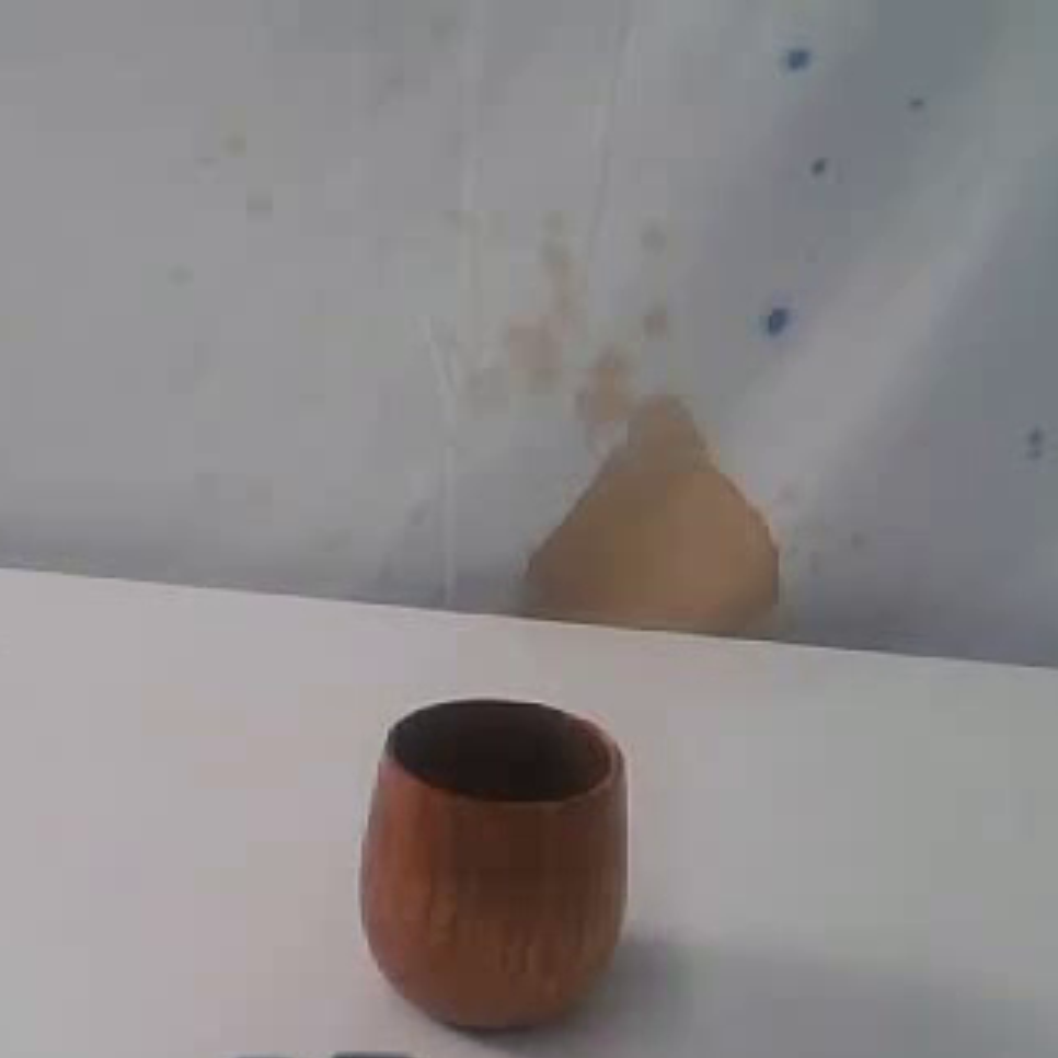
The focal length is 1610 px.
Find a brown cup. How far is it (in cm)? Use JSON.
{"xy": [491, 885], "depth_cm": 42.6}
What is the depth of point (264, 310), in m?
0.728
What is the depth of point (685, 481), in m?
0.735
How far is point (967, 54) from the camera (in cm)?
63.7
